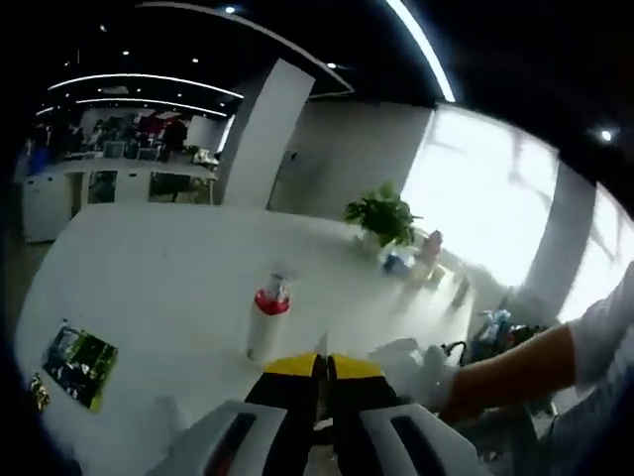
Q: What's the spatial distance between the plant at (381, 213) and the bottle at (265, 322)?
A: 86.2 centimeters.
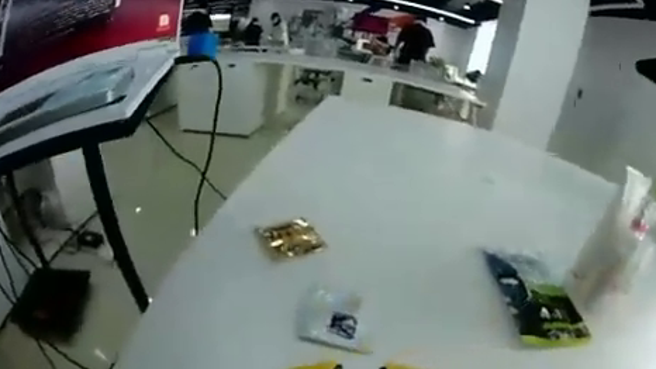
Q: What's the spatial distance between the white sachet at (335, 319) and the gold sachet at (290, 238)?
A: 11.3 centimeters.
